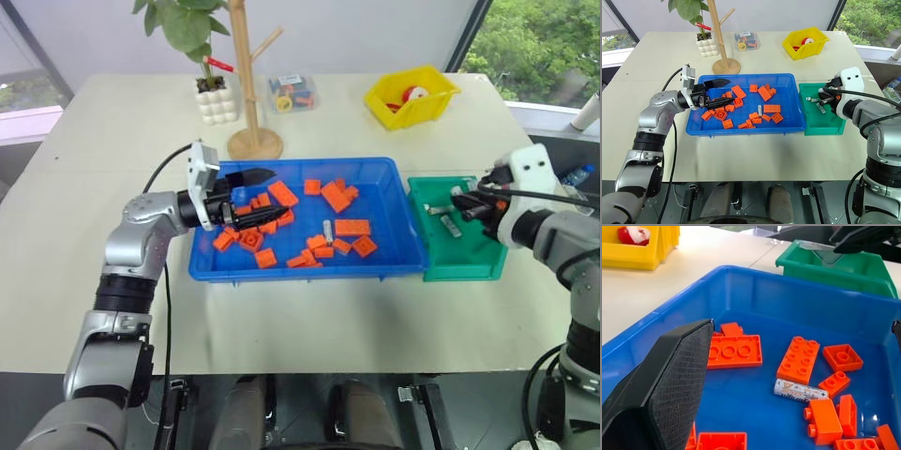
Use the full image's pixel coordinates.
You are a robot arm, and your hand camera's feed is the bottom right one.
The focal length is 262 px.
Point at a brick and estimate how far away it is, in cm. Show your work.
Pixel: (798, 359)
Endpoints: (784, 355), (813, 365)
Apparent size = sqrt((813 - 784)**2 + (365 - 355)**2) = 31 px
True size ~ 3.0 cm
Distance from the camera = focal length * true size / apparent size = 262 * 3.0 / 31 = 25.4 cm
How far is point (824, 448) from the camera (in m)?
0.19
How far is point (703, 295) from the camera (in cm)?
28.4
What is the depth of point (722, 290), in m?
0.33
